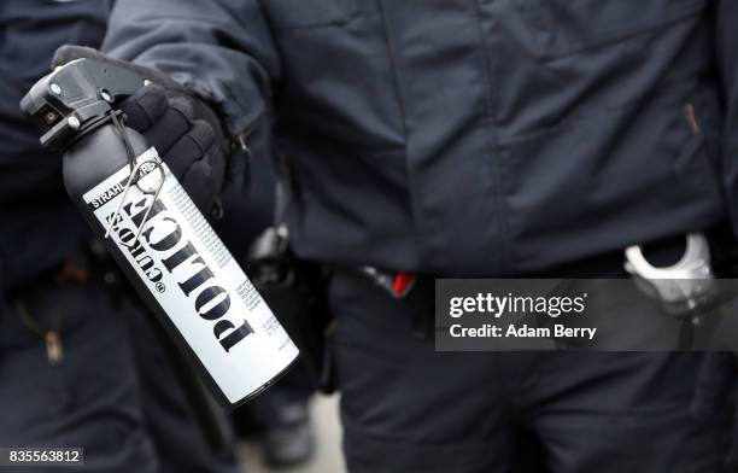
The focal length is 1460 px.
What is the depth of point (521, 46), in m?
1.133
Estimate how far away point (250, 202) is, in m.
1.191
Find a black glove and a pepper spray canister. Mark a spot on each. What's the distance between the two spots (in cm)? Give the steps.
Black glove: pixel (171, 127), depth: about 100.5 cm
Pepper spray canister: pixel (159, 231), depth: about 96.8 cm
Gap in the image plane: about 7.2 cm
Depth gap = 100.5 - 96.8 = 3.7 cm
Straight-line distance = sqrt(gap in the image plane^2 + depth gap^2) = sqrt(7.2^2 + 3.7^2) = 8.1 cm
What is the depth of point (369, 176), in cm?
121.9
